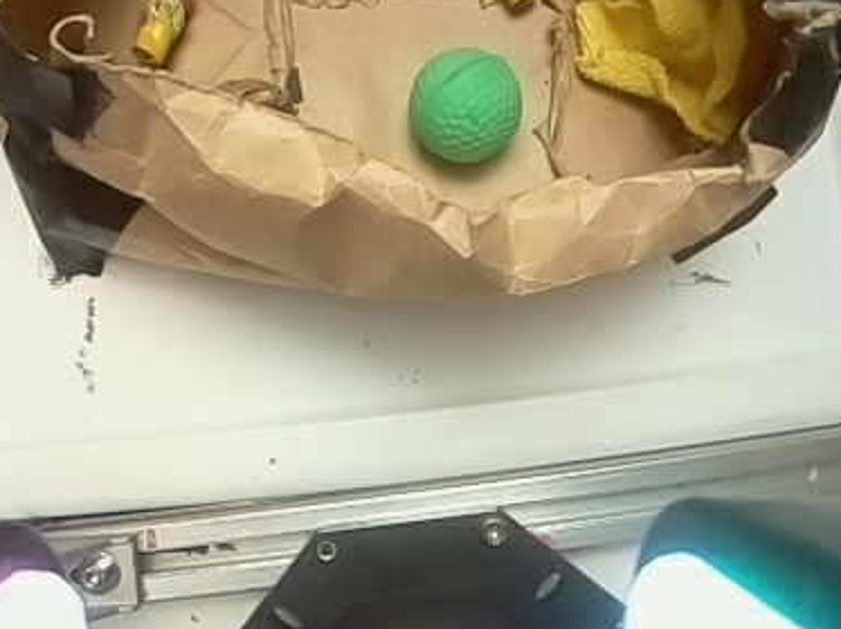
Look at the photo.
1. Camera distance of the yellow cloth seen at (664, 32)? (Unit: cm)
25.9 centimeters
2. Could you tell me the width of the green ball seen at (464, 93)? (Unit: cm)
3.9 centimeters
3. What distance is the green ball seen at (464, 93) from the camera at? (Unit: cm)
25.8 centimeters
4. Estimate how far the yellow cloth seen at (664, 32) lies from the green ball seen at (464, 93) in the physical scene. (Unit: cm)
7.6 centimeters
